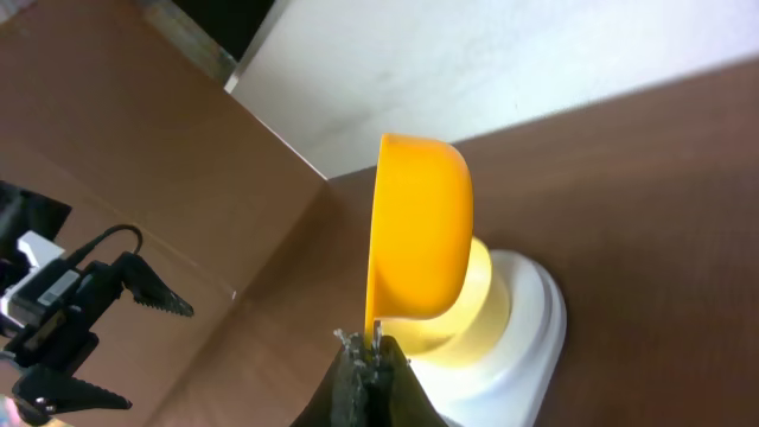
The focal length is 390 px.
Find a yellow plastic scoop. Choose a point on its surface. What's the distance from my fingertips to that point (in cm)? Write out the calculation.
Where the fingertips would meet: at (375, 354), depth ≈ 9.5 cm
Yellow plastic scoop: at (422, 187), depth ≈ 10.7 cm
Forward = object depth − fingertip depth = 10.7 − 9.5 = 1.2 cm
Right of the fingertips ≈ 1.3 cm
Down from the fingertips ≈ -4.2 cm
Distance = √(forward² + right² + down²) = √(1.2² + 1.3² + (-4.2)²) = 4.6 cm
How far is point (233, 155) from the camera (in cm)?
104.0
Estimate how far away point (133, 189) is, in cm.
91.6
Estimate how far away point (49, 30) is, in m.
0.872
